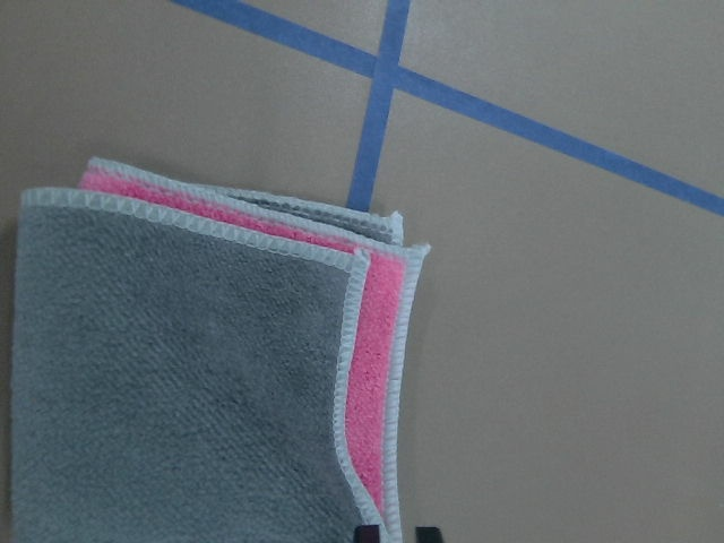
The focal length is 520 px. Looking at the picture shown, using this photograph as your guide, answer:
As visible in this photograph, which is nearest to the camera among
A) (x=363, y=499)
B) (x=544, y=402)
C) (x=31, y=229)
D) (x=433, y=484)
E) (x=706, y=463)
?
(x=31, y=229)

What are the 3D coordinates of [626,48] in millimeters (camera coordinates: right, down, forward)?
(137, -117, 272)

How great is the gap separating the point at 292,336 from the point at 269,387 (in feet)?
0.06

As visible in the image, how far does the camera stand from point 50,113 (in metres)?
0.18

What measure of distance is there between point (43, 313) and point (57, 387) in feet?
0.08

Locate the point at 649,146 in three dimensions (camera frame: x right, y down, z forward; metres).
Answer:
(0.152, -0.067, 0.276)

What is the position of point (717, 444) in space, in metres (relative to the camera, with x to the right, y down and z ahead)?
(0.199, 0.095, 0.291)

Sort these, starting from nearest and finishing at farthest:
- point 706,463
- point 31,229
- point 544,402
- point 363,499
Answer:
1. point 31,229
2. point 363,499
3. point 544,402
4. point 706,463

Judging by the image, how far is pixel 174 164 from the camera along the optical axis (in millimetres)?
190

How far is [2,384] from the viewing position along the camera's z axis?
0.562ft

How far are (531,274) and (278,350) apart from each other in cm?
12.6

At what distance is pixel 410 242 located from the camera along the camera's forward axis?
0.730ft

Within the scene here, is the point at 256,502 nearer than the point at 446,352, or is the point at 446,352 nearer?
the point at 256,502

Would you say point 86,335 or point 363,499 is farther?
point 363,499

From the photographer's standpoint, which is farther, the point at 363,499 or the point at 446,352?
the point at 446,352

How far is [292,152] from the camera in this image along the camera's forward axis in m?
0.21

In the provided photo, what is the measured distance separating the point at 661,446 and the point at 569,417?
6.5cm

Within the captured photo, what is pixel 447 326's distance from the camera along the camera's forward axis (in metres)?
0.23

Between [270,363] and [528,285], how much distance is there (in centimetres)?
12.8

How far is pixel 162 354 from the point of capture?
0.17 metres

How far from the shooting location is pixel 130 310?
0.565 ft

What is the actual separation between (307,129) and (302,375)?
9.6 cm

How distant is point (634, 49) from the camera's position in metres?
0.27
